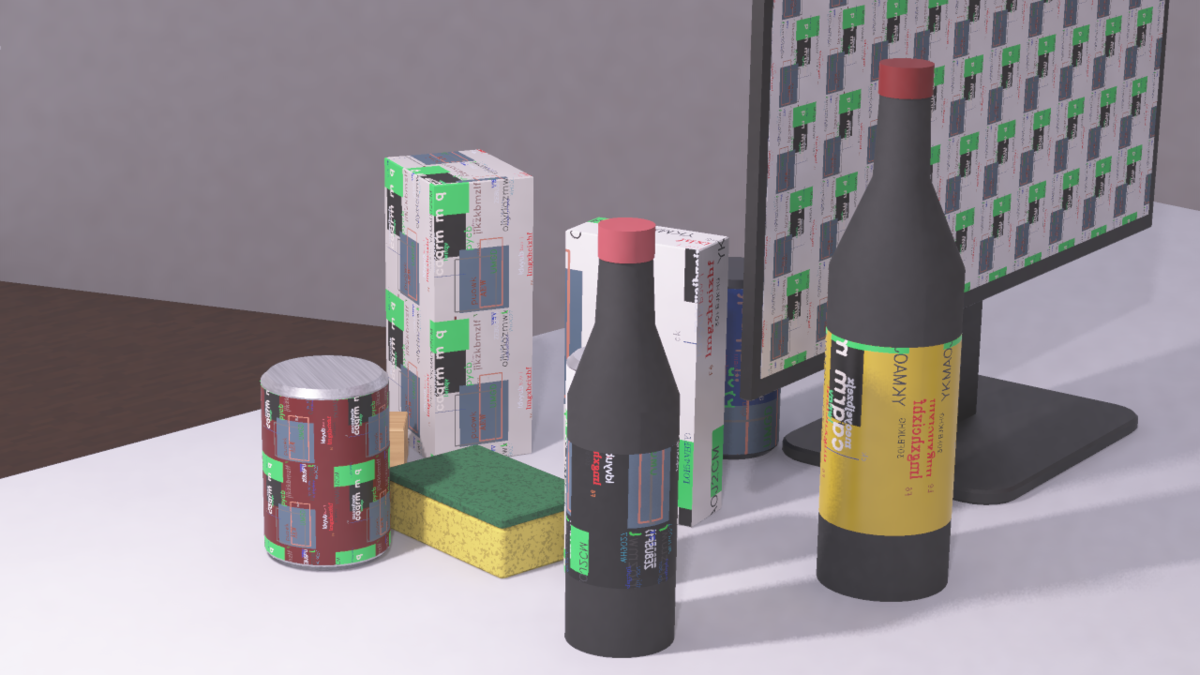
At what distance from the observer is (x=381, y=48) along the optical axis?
183.96 inches

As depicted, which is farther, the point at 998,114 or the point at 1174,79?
the point at 1174,79

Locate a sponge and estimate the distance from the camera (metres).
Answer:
[481, 509], 1.481 metres

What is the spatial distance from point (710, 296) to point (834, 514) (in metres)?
0.16

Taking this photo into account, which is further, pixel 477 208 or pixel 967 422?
pixel 967 422

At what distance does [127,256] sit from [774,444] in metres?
3.44

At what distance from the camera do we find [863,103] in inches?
60.35

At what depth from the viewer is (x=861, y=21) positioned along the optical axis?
4.963ft

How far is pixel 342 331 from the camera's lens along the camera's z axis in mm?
4790

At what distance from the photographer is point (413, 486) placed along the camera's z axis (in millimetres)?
1524

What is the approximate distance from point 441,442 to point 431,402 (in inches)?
1.07

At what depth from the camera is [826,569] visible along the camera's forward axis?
4.825 ft

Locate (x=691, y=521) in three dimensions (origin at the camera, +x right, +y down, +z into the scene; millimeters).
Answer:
(55, 112, 1560)

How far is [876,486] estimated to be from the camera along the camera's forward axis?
143.5 centimetres

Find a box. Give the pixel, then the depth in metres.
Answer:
(459,300), 1.636 metres

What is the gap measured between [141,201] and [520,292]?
339.0 centimetres

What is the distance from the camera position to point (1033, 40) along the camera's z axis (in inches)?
66.78

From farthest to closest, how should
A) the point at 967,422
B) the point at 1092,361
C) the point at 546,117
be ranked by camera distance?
the point at 546,117, the point at 1092,361, the point at 967,422

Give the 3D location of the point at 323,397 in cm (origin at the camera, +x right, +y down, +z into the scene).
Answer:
(-15.6, 3.4, 145.3)
